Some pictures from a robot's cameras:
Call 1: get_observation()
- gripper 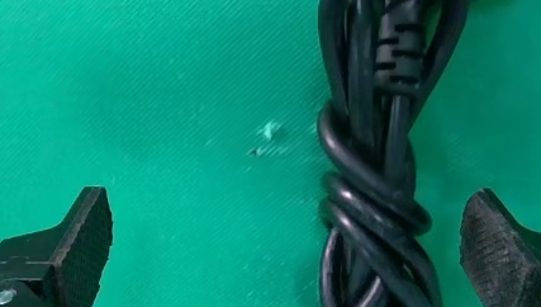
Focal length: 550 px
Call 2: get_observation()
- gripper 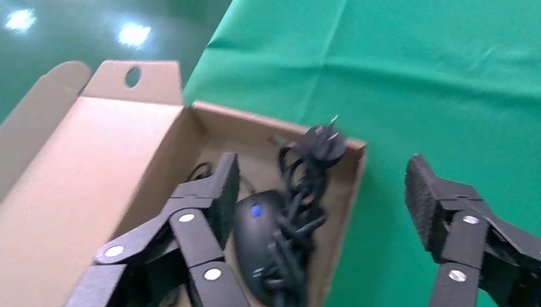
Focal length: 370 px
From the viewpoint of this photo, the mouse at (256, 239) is thirty centimetres away.
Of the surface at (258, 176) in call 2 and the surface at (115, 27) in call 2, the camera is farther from the surface at (115, 27) in call 2.
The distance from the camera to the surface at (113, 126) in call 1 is twenty centimetres.
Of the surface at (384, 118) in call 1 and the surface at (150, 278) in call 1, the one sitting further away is the surface at (150, 278) in call 1.
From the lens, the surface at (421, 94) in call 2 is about thirty-eight centimetres away.
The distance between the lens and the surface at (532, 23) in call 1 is eighteen centimetres.
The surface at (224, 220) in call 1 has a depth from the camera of twenty centimetres.
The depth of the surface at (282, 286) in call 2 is twenty-six centimetres.
